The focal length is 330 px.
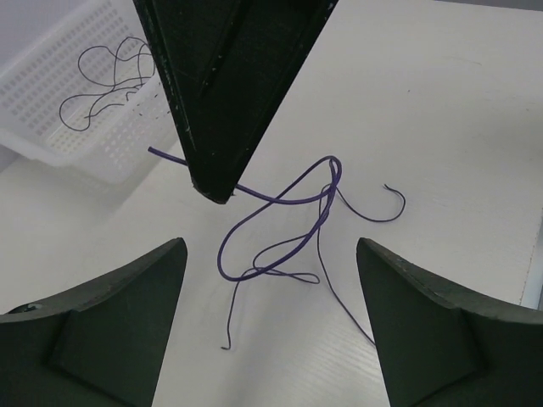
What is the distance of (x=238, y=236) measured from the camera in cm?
39.2

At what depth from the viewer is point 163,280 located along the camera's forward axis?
0.396ft

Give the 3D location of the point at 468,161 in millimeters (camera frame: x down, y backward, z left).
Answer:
(-56, -389, -230)

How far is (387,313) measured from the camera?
0.366 feet

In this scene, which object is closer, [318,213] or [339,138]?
[318,213]

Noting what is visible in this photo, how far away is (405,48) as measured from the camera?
20.02 inches

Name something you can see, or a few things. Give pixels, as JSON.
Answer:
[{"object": "cable", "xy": [280, 199]}]

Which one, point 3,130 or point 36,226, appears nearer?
point 3,130

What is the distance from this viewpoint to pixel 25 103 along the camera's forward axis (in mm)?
509

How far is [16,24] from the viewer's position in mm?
483

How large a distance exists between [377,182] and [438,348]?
0.337 meters

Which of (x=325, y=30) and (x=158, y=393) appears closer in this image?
(x=158, y=393)

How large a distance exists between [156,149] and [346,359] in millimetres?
376

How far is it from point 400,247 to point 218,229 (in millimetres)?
207

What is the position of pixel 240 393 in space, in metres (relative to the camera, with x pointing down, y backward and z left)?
(0.172, -0.307, 0.031)

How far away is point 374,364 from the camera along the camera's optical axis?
30.0 cm

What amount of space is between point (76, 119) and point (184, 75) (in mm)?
551

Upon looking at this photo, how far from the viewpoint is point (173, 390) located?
0.318 metres
